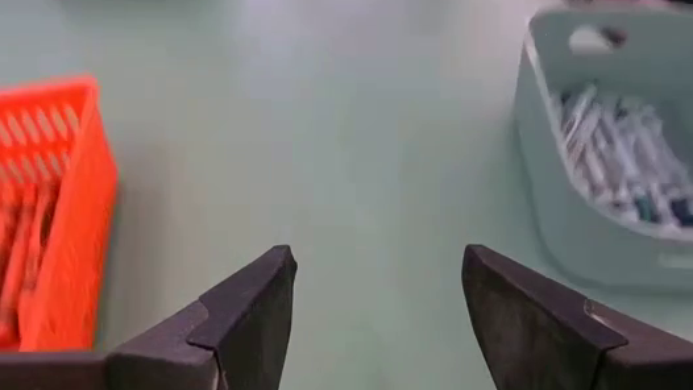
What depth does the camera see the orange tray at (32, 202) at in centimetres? 22.0
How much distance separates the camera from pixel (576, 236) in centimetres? 17.4
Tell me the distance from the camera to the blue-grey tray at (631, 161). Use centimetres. 22.8
